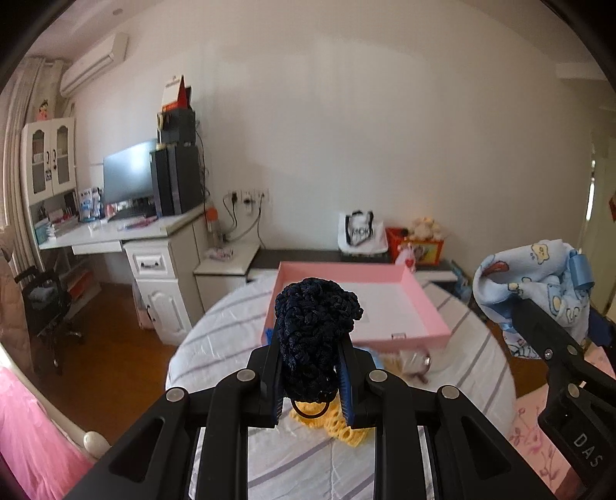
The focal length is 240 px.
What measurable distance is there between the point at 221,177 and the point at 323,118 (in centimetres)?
80.5

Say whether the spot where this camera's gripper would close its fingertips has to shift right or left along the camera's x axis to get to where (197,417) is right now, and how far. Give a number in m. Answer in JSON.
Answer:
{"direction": "left", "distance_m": 0.037}

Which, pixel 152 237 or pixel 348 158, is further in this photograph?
pixel 348 158

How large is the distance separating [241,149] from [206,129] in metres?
0.311

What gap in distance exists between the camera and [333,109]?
1343mm

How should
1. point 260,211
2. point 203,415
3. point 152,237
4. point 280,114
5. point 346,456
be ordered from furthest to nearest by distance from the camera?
1. point 260,211
2. point 280,114
3. point 152,237
4. point 346,456
5. point 203,415

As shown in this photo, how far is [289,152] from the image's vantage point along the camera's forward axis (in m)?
1.476

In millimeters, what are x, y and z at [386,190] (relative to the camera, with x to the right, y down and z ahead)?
(522, -578, 1617)

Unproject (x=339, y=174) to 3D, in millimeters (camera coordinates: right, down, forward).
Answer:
(176, -666, 1555)

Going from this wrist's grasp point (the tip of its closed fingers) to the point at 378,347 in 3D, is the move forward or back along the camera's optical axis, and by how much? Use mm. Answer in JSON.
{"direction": "forward", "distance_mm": 217}

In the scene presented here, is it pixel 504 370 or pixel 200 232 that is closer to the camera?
pixel 504 370

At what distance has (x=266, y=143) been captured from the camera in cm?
143.9

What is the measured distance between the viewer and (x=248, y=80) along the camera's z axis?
1.208 m

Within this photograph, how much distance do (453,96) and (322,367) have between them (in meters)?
2.083

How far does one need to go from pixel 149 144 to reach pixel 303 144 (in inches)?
43.53

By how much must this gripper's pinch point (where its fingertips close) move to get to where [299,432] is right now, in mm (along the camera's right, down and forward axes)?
(-19, 174, 134)

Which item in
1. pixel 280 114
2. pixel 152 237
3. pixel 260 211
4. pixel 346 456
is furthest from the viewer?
pixel 260 211

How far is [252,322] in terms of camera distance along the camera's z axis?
1.480 feet

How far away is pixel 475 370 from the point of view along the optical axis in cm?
32.2

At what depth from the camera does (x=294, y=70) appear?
1196 mm

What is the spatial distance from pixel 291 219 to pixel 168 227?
0.862 metres

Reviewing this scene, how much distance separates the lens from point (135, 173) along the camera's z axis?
131.6 centimetres

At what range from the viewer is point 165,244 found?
3.625 feet

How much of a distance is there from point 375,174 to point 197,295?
144.3 cm

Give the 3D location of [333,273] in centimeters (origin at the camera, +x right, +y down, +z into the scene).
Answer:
(4.6, 0.4, 57.3)

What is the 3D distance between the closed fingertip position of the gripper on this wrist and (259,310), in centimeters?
37.2

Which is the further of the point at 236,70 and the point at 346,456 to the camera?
the point at 236,70
